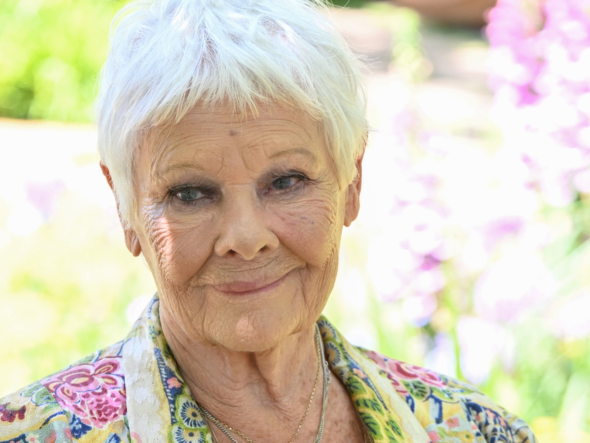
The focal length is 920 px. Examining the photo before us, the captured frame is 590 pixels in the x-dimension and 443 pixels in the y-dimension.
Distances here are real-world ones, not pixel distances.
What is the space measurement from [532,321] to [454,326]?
507 millimetres

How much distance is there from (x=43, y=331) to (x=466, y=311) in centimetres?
184

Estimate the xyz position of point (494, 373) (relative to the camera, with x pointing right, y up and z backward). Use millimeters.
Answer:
(801, -611, -3745)

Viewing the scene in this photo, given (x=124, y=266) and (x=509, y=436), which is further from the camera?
(x=124, y=266)

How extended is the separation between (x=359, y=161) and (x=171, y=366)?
535 mm

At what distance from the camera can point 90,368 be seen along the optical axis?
5.42 feet

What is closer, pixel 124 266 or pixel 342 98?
pixel 342 98

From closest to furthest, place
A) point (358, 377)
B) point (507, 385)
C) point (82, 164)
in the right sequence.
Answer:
point (358, 377) → point (507, 385) → point (82, 164)

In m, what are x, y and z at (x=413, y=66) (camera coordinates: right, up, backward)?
(0.50, 0.65, -3.97)

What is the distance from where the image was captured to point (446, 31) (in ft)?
43.4

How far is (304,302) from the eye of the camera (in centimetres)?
164

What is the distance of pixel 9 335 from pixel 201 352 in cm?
248

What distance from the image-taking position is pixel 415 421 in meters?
1.82

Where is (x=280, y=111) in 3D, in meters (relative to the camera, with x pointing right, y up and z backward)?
(-0.02, 0.18, -1.55)

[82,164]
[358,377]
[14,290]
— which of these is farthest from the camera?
[82,164]

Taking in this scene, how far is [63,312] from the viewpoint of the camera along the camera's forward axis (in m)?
4.38

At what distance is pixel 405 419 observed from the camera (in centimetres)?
180

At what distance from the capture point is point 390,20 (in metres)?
13.5

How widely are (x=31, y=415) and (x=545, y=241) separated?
9.94 ft

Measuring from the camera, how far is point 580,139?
418 centimetres

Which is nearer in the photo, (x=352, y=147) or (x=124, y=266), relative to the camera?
(x=352, y=147)

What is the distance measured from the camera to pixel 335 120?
1.61 m

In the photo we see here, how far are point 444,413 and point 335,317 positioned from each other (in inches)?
86.6
